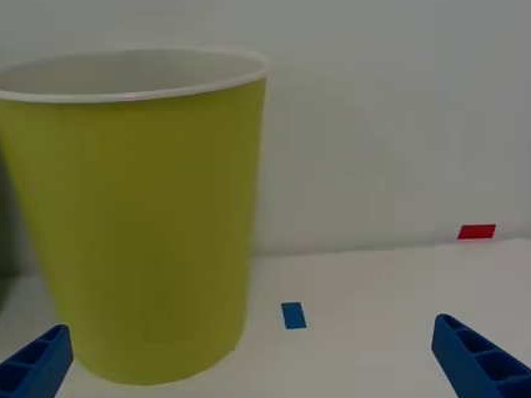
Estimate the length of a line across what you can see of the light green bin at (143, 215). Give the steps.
Physical span ≈ 27.7 cm
Opposite edges: (119, 50), (119, 382)
Span in the image = 382 - 50 = 332 px
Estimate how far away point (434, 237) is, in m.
0.571
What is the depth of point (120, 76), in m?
0.431
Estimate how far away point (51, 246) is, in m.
0.338
